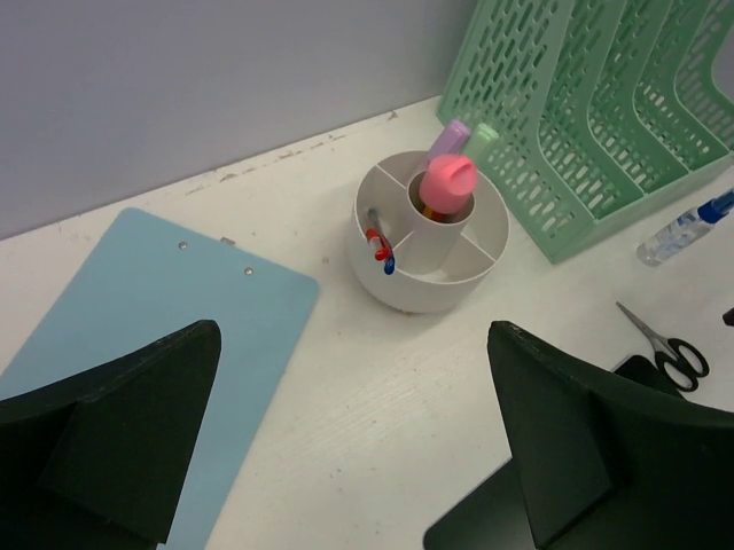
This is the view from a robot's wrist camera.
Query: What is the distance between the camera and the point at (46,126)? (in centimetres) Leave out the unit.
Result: 37
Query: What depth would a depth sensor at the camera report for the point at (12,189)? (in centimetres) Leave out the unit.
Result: 39
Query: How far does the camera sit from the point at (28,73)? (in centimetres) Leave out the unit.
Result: 33
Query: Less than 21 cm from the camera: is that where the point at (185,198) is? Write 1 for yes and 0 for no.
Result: 0
